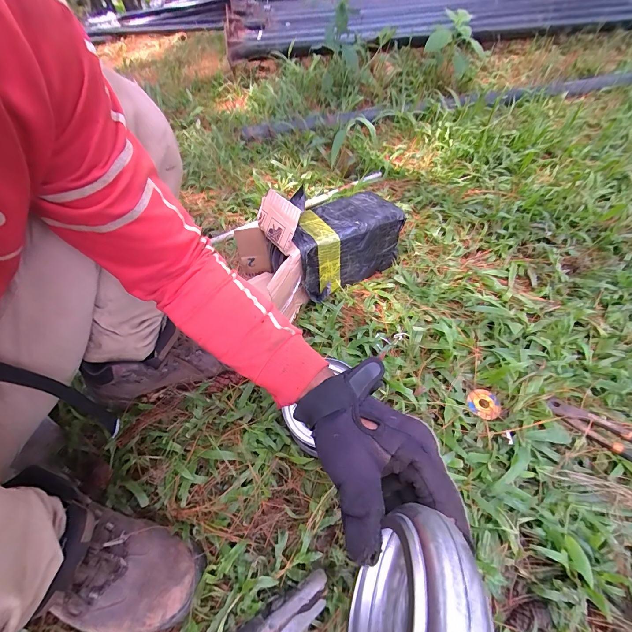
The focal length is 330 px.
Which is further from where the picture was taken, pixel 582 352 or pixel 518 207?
pixel 518 207

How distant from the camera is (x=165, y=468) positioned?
47.1cm

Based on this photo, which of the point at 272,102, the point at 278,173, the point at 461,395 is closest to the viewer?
the point at 461,395

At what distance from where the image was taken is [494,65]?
5.632 feet

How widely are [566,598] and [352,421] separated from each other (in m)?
0.353

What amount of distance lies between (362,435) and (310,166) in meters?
1.042

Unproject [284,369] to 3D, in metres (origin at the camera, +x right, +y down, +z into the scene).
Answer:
(-0.031, 0.052, 0.320)

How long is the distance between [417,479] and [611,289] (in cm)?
66.6

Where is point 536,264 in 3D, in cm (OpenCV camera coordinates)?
(47.8, -11.1, 70.4)

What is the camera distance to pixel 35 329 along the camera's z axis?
0.353 m

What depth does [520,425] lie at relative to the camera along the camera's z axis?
48.4cm

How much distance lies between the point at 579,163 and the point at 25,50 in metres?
1.220

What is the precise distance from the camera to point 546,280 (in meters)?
0.686

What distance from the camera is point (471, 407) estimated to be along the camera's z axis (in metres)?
0.529

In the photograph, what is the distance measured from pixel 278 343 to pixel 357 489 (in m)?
0.149

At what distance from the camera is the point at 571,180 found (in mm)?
873

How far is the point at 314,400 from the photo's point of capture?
307mm

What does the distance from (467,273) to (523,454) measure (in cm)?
38.5

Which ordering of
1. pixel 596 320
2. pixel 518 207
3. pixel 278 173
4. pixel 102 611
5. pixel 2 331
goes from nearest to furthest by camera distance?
pixel 2 331
pixel 102 611
pixel 596 320
pixel 518 207
pixel 278 173

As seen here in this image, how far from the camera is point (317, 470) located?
0.473 metres

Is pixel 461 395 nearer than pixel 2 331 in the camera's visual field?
No

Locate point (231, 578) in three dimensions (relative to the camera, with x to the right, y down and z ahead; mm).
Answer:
(-106, 329, 407)

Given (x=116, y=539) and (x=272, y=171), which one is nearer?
(x=116, y=539)
